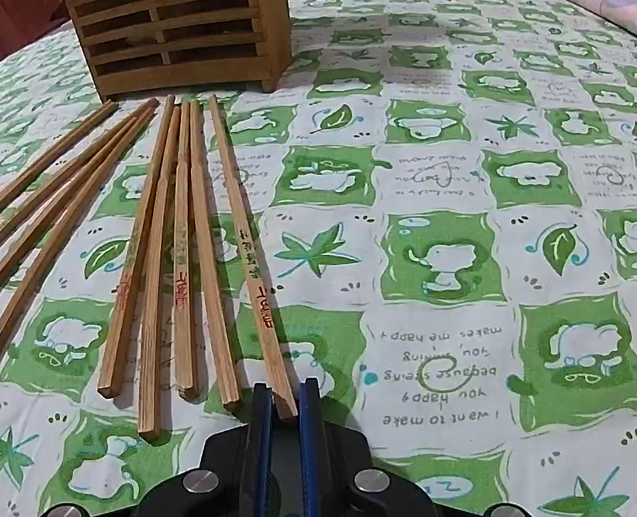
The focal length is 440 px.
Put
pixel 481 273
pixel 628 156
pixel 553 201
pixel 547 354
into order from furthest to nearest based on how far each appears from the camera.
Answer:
pixel 628 156, pixel 553 201, pixel 481 273, pixel 547 354

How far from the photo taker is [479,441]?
0.360 ft

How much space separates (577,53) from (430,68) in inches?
5.93

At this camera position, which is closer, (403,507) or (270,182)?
(403,507)

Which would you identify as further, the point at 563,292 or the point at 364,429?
the point at 563,292

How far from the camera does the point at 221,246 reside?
17.4 cm

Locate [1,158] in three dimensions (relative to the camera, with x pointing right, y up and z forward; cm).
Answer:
(-24.2, 8.2, 26.8)

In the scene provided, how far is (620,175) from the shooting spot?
181mm

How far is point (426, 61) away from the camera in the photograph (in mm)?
277

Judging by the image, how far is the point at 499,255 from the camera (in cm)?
15.4

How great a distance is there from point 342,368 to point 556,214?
4.45 inches

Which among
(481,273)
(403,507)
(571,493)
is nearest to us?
(403,507)

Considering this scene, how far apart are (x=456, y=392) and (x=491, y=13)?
0.393 meters

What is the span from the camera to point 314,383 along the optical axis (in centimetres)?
12.0

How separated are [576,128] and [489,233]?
115 mm

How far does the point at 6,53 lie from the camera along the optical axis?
4.564 ft

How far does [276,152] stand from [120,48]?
0.164 m

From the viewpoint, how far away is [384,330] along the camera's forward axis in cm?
13.8

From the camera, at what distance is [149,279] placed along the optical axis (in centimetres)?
16.0

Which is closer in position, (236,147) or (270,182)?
(270,182)

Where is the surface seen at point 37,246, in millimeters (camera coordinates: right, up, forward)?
(-141, 8, 189)

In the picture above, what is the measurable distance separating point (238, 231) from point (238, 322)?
0.139 ft

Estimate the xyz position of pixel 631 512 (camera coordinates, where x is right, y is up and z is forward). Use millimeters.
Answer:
(93, -70, 86)
